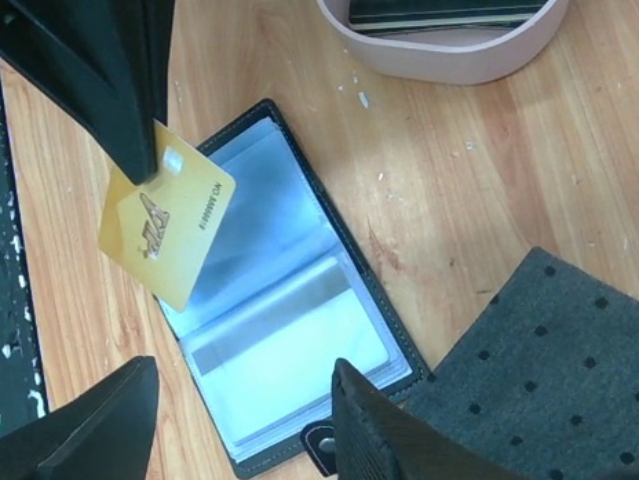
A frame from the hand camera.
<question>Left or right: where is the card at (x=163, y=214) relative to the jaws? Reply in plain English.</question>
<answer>It's left for the card at (x=163, y=214).</answer>
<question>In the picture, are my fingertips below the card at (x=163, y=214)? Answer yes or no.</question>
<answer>Yes.</answer>
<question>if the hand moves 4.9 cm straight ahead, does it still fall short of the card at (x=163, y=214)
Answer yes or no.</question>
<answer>yes</answer>
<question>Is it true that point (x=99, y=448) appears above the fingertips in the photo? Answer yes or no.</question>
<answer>No.</answer>
